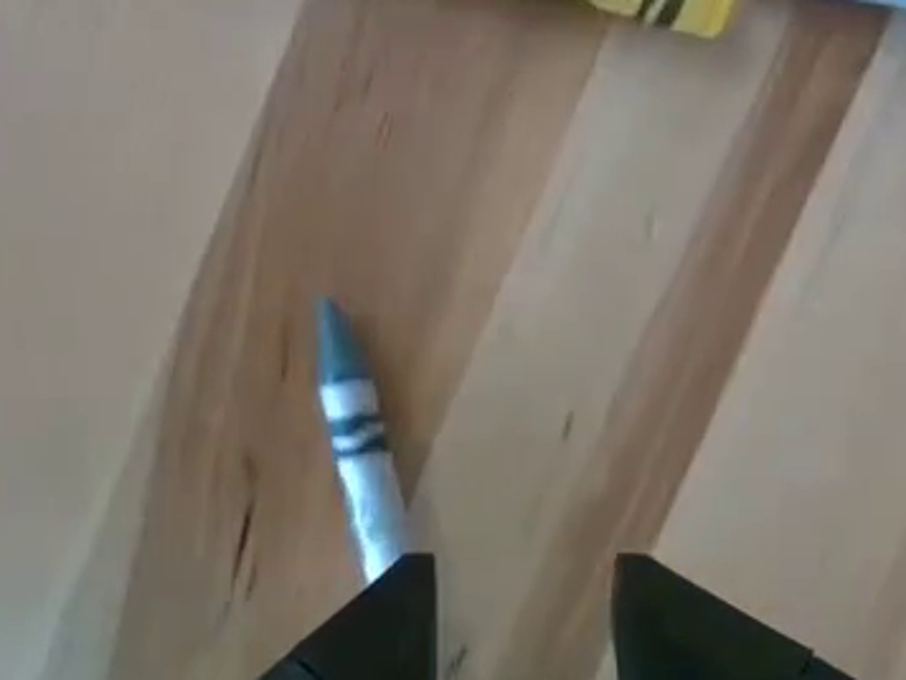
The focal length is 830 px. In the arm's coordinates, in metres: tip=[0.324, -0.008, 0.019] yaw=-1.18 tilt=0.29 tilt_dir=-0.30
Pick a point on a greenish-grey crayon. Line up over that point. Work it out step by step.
Greenish-grey crayon: pixel (361, 465)
Going straight down, the gripper lands at: (486, 542)
Error right in the picture ≈ -0.021 m
Error up in the picture ≈ 0.014 m
Picture right, in the arm's axes = (cos(yaw), sin(yaw)) = (cos(-1.18), sin(-1.18)) = (0.381, -0.925)
Picture up, in the arm's axes = (-sin(yaw), cos(yaw)) = (0.925, 0.381)
Move = error right × picture right + error up × picture up = -0.021 × (0.381, -0.925) + 0.014 × (0.925, 0.381) = (0.005, 0.025) m
Goal = tip + move = (0.324, -0.008) + (0.005, 0.025) = (0.329, 0.017) m
Length of the move = √(0.005² + 0.025²) = 0.025 m
Lined up already (within 0.02 m)? 0.025 ≥ 0.02, so no
